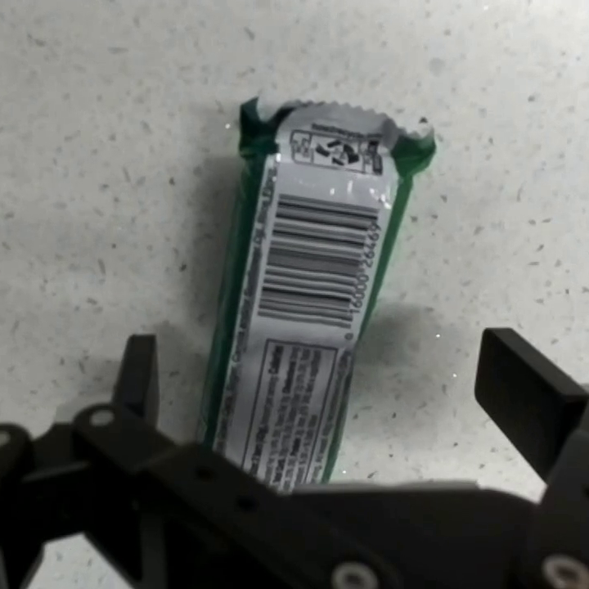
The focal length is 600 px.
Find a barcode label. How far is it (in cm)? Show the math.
Position in the image: (325, 231)
Edge pixels: (309, 323), (329, 202)
Span in the image = sqrt((329 - 309)^2 + (323 - 202)^2) = 123 px
Real span ≈ 3.1 cm
Distance from the camera = focal length * real span / span in the image = 600 * 3.1 / 123 = 15.1 cm
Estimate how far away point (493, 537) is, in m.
0.084
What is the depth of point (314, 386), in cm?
16.0
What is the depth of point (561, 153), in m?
0.164
